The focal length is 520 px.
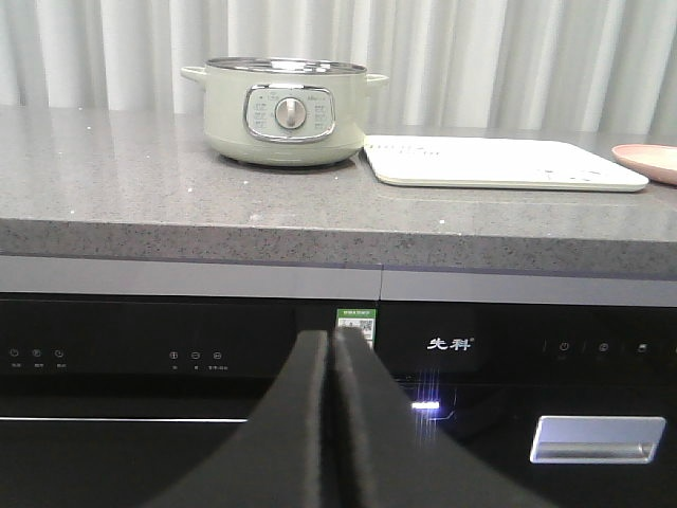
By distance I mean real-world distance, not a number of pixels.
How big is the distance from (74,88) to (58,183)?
1.952 feet

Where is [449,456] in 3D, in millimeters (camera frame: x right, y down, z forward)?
(16, 30, 71)

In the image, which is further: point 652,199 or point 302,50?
point 302,50

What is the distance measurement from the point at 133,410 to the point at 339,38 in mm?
821

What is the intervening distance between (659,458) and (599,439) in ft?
0.309

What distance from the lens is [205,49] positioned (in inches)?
43.72

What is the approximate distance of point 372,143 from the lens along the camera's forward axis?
0.901m

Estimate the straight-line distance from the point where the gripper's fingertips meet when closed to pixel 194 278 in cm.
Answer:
45.9

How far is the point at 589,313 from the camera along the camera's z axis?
1.943ft

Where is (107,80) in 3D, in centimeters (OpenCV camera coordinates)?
(-45.0, -31.1, 108.9)

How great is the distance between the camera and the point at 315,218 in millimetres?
559

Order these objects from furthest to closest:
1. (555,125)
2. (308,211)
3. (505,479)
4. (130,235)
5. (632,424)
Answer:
(555,125) → (632,424) → (308,211) → (130,235) → (505,479)

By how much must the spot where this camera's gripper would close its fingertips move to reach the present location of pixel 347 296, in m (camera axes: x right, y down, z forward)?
(0.023, 0.040, 0.454)

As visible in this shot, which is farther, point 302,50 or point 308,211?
point 302,50

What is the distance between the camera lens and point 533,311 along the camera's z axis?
589 millimetres

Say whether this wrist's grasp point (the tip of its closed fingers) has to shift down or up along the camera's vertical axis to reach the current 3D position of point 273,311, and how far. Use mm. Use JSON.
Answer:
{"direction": "down", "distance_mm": 57}

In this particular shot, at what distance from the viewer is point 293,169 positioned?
2.396ft

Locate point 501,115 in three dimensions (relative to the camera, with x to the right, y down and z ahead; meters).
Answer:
(0.385, -0.255, 1.159)

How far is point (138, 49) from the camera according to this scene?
1101 mm

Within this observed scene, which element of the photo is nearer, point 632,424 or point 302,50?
point 632,424

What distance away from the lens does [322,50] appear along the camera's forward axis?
109.7 centimetres

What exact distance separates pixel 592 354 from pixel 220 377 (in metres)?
0.430

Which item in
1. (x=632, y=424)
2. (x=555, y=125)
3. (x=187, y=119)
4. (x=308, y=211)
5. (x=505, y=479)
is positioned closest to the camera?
(x=505, y=479)

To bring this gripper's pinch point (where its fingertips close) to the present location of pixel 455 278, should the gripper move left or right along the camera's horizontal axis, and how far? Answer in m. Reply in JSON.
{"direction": "right", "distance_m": 0.139}

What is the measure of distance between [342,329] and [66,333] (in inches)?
21.42

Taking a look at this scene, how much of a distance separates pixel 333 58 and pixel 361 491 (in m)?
1.123

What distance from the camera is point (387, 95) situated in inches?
45.00
